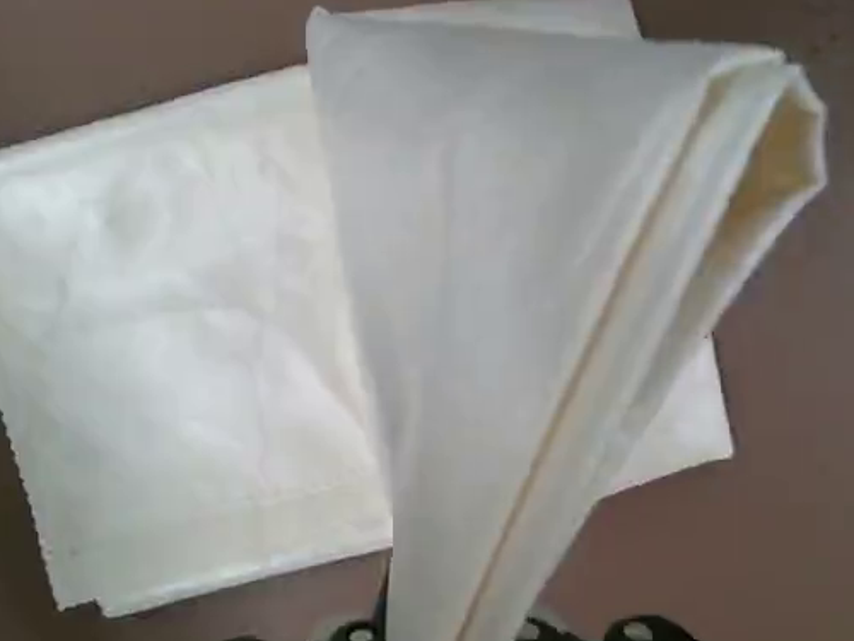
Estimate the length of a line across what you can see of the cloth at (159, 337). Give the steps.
True span ≈ 24.1 cm
Endpoints: (105, 122), (221, 584)
Span in pixels = √((221 - 105)² + (584 - 122)²) = 476 px
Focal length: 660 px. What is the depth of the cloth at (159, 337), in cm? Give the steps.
Depth = focal length · true span / span in pixels = 660 · 24.1 / 476 = 33.4 cm
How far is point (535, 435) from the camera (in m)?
0.105
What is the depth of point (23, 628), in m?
0.353
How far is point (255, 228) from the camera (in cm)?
32.5
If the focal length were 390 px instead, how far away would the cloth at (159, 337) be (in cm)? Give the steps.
Depth = focal length · true span / span in pixels = 390 · 24.1 / 476 = 19.7 cm
